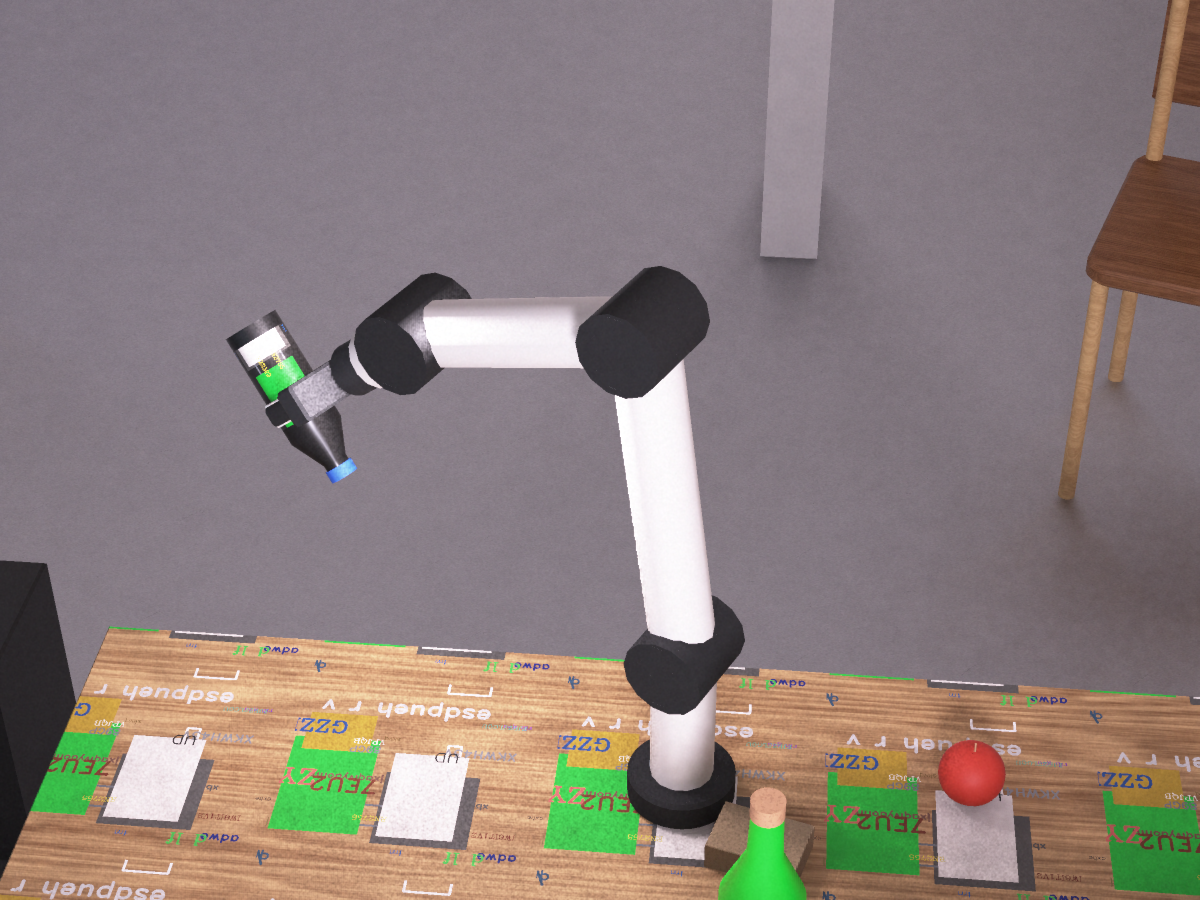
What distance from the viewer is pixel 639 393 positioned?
1.831 metres

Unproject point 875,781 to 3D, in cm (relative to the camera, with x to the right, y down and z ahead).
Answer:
(28.5, 34.3, 217.3)

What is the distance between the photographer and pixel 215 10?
5145 millimetres

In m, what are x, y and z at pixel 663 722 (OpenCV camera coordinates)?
(0.063, 0.268, 2.068)

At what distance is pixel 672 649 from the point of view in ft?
6.522

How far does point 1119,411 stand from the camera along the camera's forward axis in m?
3.784

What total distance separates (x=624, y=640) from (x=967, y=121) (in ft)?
6.181

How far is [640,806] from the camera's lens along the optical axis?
212.3 cm

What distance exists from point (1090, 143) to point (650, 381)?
3.017 meters

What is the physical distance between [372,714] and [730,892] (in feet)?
1.944

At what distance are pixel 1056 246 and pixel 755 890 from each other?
106.61 inches

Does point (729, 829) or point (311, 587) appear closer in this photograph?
point (729, 829)

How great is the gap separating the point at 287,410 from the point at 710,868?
2.015ft

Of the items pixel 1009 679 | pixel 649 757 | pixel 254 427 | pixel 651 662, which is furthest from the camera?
pixel 254 427

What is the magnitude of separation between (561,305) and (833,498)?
1.772 metres

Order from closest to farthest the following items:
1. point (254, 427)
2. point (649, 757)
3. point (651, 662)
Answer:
point (651, 662)
point (649, 757)
point (254, 427)

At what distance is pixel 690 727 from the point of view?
2.063m

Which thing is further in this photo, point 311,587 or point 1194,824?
point 311,587

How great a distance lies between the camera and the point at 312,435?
213.5 cm

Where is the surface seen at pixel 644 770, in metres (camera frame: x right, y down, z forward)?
(0.045, 0.326, 2.138)

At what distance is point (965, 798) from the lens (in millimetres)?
2115

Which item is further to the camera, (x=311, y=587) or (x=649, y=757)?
(x=311, y=587)

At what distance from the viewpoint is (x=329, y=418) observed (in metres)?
2.141
